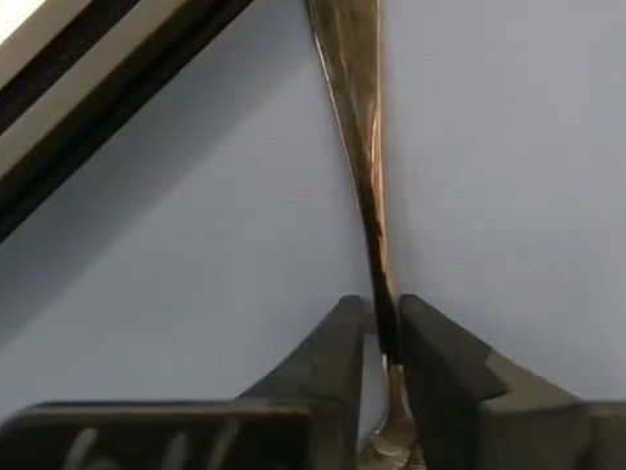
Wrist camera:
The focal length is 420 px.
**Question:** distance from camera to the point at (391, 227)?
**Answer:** 9.8 cm, roughly.

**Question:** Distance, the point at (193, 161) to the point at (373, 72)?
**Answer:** The distance is about 4.6 cm.

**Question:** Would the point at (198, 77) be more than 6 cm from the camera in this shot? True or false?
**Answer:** True.

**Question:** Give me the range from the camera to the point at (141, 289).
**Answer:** The camera is 10.3 cm from the point at (141, 289).

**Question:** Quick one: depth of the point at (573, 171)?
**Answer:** Approximately 9.5 cm.

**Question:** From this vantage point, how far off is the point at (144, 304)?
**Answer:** Approximately 10.3 cm.

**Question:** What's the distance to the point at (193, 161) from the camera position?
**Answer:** Approximately 10.0 cm.

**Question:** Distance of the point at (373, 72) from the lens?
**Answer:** Its depth is about 9.3 cm.

